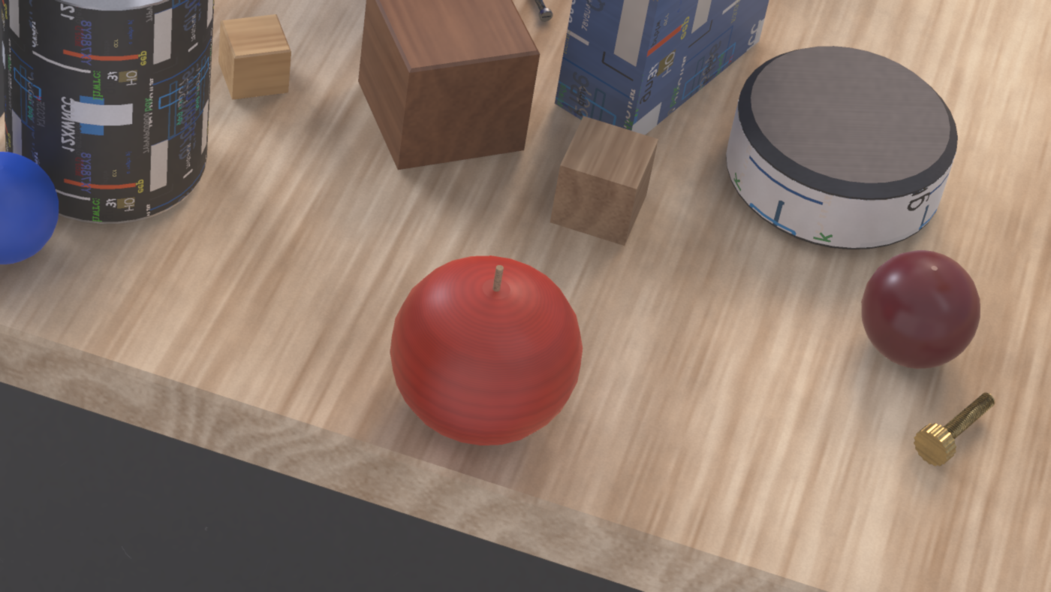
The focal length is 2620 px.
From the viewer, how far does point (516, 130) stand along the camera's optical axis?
3.285 ft

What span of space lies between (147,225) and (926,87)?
0.994 ft

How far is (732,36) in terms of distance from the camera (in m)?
1.05

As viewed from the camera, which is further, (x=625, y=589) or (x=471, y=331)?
(x=625, y=589)

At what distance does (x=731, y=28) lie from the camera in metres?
1.04

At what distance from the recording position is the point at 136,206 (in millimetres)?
950

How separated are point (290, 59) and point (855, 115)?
0.22 m

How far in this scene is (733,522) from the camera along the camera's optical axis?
0.90 meters

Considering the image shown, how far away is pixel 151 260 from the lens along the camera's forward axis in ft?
3.11

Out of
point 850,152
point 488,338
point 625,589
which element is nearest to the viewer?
point 488,338

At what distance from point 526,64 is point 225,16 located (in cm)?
14.0

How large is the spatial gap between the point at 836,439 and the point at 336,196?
0.684ft

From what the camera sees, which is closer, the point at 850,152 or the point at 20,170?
the point at 20,170

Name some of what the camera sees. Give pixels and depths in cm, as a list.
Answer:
- can (841,147): 98.3 cm
- bolt (941,438): 91.6 cm

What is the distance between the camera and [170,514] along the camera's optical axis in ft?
6.03

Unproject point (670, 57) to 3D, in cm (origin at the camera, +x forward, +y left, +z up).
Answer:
(100.5, -5.6, 9.1)

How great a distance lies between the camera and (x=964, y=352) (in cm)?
96.6

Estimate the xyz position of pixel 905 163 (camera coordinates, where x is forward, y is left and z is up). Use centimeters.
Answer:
(98.1, -14.2, 5.0)
